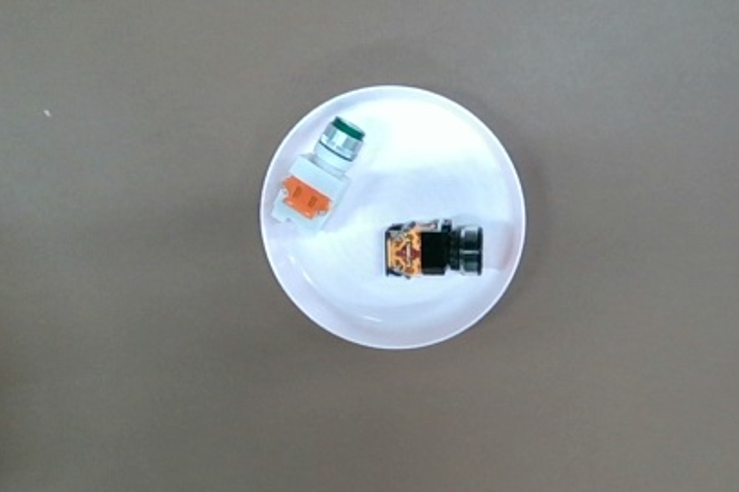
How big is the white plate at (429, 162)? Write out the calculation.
Physical size ≈ 18.6 cm
Edges: (298, 122), (486, 311)
Apparent size = √((486 − 298)² + (311 − 122)²) = 267 px
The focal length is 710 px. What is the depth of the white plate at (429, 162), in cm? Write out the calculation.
Depth = focal length × physical size ÷ apparent size = 710 × 18.6 ÷ 267 = 49.5 cm
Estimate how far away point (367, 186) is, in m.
0.503
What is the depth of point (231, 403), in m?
0.544
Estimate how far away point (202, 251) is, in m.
0.518
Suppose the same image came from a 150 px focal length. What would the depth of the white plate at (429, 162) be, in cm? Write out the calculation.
Depth = focal length × physical size ÷ apparent size = 150 × 18.6 ÷ 267 = 10.4 cm
